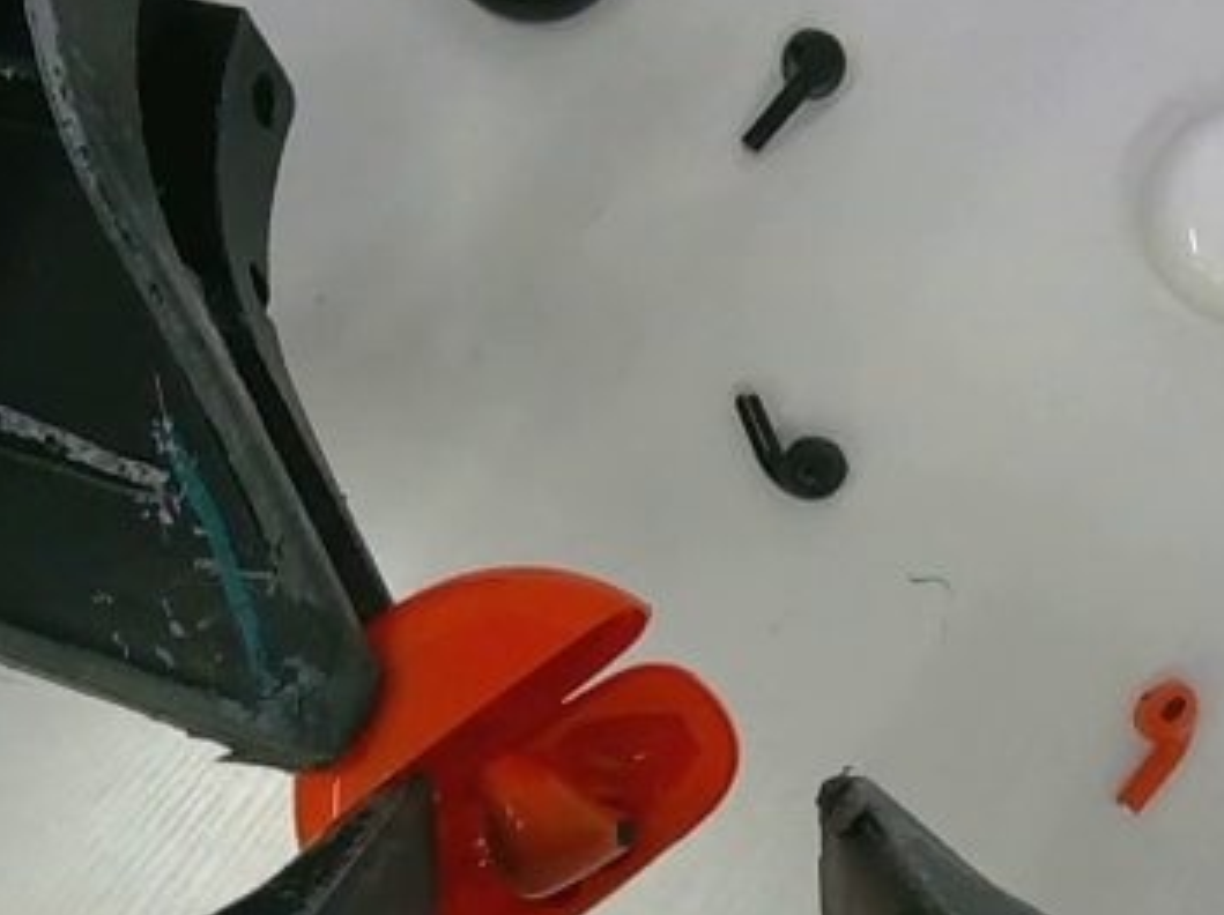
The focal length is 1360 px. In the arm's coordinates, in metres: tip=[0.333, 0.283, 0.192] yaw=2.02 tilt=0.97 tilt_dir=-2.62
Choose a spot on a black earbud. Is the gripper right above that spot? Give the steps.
Black earbud: pixel (809, 469)
Where the gripper would land: (635, 799)
Gap right in the picture ≈ 0.026 m
Gap up in the picture ≈ 0.073 m
Picture right, in the arm's axes = (cos(yaw), sin(yaw)) = (cos(2.02), sin(2.02)) = (-0.434, 0.901)
Picture up, in the arm's axes = (-sin(yaw), cos(yaw)) = (-0.901, -0.434)
Move = gap right × picture right + gap up × picture up = 0.026 × (-0.434, 0.901) + 0.073 × (-0.901, -0.434) = (-0.077, -0.008) m
Target = tip + move = (0.333, 0.283) + (-0.077, -0.008) = (0.256, 0.275) m
Distance to move = √((-0.077)² + (-0.008)²) = 0.077 m
Lined up (within 0.02 m)? 0.077 ≥ 0.02, so no
